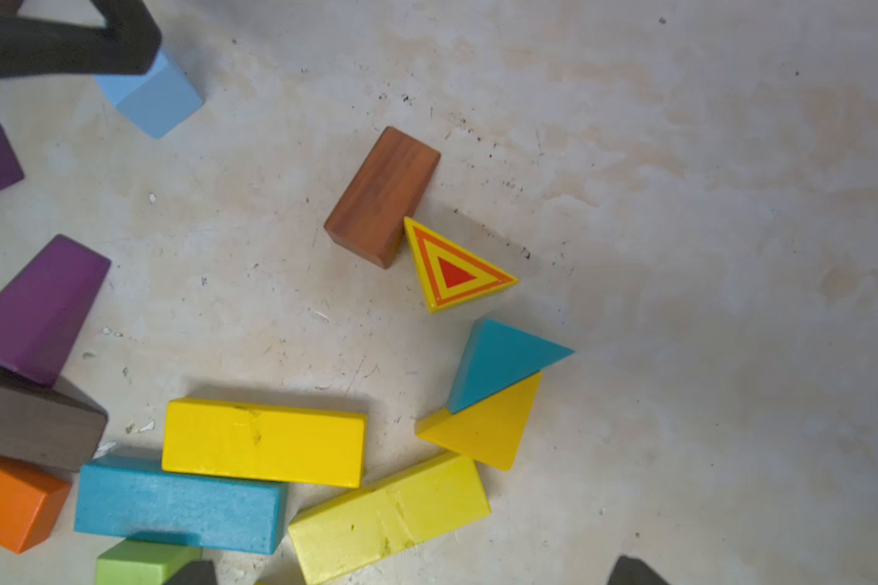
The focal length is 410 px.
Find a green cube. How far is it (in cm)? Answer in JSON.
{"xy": [136, 565], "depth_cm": 16.9}
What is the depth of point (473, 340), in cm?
18.1
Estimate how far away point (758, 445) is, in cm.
19.9
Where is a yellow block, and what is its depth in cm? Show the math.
Position in the image: (431, 499)
Edges: (296, 554), (479, 479)
Size in pixels = sqrt((479 - 296)^2 + (554 - 479)^2) = 198 px
Physical size: about 8.8 cm
Distance from the camera = focal length * physical size / size in pixels = 410 * 8.8 / 198 = 18.2 cm
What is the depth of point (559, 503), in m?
0.198
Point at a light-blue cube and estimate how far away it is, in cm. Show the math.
Position in the image: (157, 98)
Edges: (120, 112), (178, 68)
Size in pixels = sqrt((178 - 120)^2 + (112 - 68)^2) = 73 px
Physical size: about 3.2 cm
Distance from the camera = focal length * physical size / size in pixels = 410 * 3.2 / 73 = 18.0 cm
